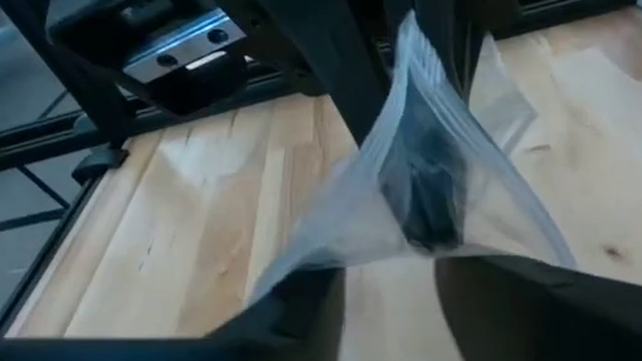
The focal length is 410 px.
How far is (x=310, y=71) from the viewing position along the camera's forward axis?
0.125 metres

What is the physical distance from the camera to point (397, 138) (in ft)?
0.266

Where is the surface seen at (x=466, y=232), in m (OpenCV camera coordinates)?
(0.030, 0.010, 0.081)

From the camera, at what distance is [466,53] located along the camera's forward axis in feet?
0.331

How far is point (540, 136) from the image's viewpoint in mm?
286

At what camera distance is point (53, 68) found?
42.0 centimetres

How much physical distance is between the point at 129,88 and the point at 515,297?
0.447 ft

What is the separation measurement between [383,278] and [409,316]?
1.17 inches

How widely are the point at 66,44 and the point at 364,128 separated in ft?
0.315

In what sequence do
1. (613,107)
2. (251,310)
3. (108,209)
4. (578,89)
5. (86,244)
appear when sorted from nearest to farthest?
(251,310), (613,107), (578,89), (86,244), (108,209)

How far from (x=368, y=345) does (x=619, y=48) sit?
33.4cm

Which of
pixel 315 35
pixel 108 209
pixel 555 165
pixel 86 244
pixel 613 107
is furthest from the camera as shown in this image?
pixel 108 209

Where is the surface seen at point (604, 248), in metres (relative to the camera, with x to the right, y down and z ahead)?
(0.155, 0.037, 0.209)

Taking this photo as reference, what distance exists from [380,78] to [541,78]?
311mm

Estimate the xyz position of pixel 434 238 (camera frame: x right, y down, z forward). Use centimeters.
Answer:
(2.2, 1.1, 7.7)

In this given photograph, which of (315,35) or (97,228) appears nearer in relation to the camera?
(315,35)

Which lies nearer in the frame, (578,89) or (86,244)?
(578,89)

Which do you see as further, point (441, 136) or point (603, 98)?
point (603, 98)

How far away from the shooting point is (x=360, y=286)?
9.54 inches

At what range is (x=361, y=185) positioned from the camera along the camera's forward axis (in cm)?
8.3

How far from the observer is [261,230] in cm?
30.5

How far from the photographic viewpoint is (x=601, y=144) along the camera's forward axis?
0.865 feet
